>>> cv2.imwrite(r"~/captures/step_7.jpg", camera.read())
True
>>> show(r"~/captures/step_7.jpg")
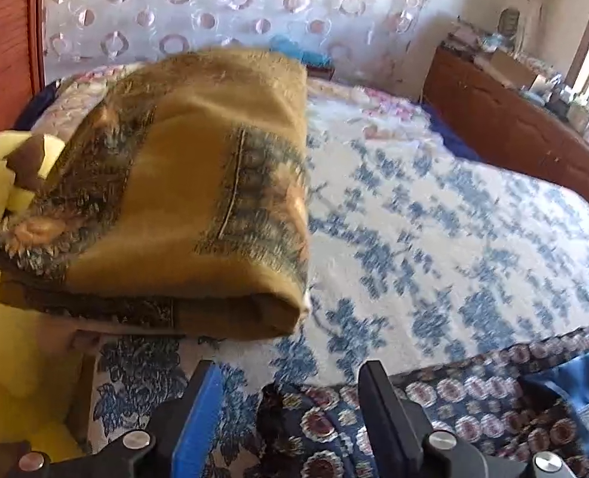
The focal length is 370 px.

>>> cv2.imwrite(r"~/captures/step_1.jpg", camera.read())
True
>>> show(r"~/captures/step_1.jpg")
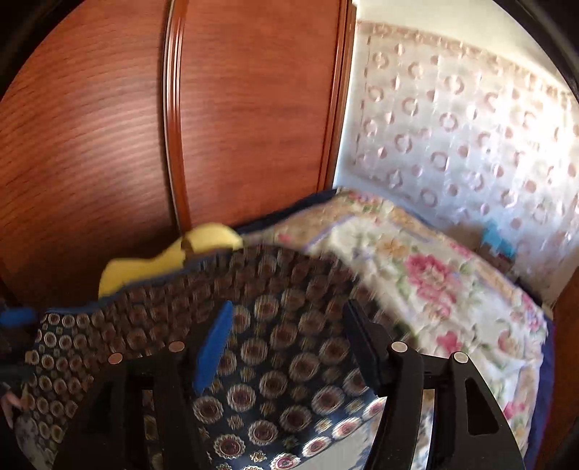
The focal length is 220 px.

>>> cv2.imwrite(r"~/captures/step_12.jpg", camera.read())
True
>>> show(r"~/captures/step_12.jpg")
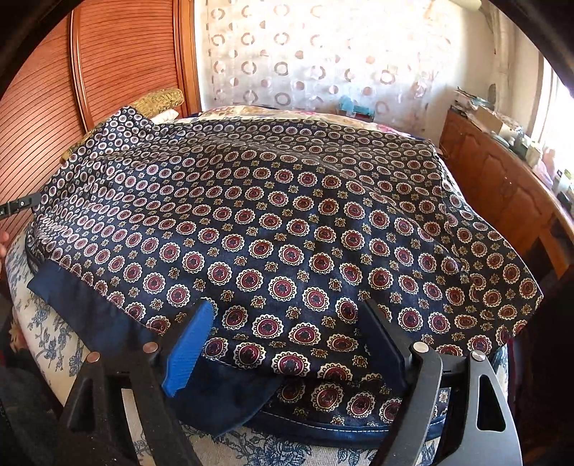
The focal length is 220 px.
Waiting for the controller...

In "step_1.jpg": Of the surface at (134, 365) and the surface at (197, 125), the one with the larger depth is the surface at (197, 125).
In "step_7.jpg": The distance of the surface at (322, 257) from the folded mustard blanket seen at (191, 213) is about 3.9 inches.
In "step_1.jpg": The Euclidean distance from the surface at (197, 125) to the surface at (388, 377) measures 21.4 inches.
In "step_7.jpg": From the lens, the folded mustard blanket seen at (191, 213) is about 6.6 inches away.
